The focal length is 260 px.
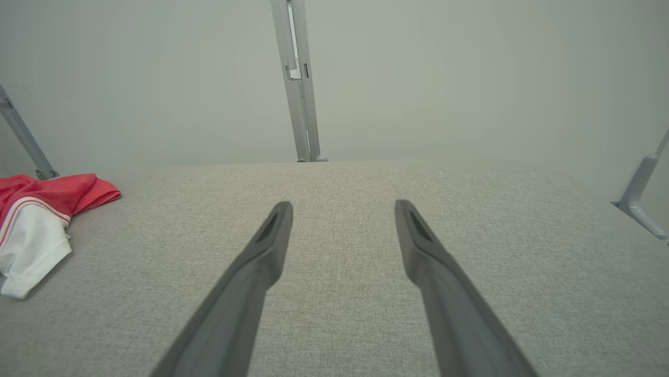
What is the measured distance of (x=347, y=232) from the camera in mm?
283

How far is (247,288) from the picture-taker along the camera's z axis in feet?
0.224

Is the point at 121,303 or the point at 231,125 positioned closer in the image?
the point at 121,303

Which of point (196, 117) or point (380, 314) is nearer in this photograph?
point (380, 314)

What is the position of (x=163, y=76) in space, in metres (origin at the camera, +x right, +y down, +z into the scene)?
(-0.476, -0.312, 0.710)

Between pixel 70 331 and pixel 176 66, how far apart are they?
69.6 cm

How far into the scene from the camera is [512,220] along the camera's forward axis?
0.953 feet

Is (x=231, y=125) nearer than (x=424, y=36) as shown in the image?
No

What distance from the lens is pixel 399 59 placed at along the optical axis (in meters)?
0.642

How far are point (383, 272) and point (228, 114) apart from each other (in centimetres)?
68.7

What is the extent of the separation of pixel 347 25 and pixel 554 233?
0.598 meters

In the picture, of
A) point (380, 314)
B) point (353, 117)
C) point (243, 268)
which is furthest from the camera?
point (353, 117)

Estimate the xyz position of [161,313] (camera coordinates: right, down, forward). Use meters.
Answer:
(-0.146, 0.108, 0.216)

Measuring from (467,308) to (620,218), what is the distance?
0.388m

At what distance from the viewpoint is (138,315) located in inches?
8.48

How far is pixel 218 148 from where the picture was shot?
0.809 meters

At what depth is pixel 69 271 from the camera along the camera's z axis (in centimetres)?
26.4

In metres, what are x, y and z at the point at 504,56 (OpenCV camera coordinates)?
(0.416, -0.317, 0.611)

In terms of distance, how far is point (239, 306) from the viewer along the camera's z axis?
0.063 meters

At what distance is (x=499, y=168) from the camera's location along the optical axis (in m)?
0.401

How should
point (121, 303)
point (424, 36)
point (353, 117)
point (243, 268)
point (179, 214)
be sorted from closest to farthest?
point (243, 268)
point (121, 303)
point (179, 214)
point (424, 36)
point (353, 117)

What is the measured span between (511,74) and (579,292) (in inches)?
23.93

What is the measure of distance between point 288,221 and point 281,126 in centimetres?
69.5
